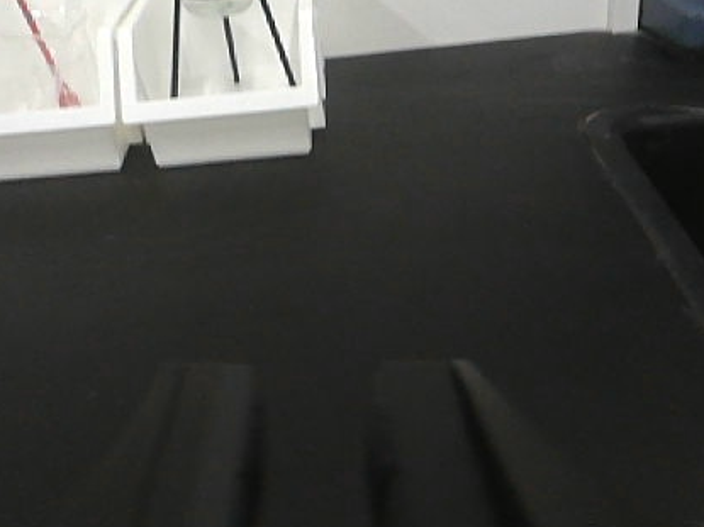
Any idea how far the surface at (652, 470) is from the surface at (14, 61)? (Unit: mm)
618
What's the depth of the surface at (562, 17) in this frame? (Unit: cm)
85.5
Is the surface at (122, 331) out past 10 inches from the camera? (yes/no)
yes
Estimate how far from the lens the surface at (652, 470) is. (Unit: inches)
16.0
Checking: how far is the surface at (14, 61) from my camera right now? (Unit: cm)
73.9
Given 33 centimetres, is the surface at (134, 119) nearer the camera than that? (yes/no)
no
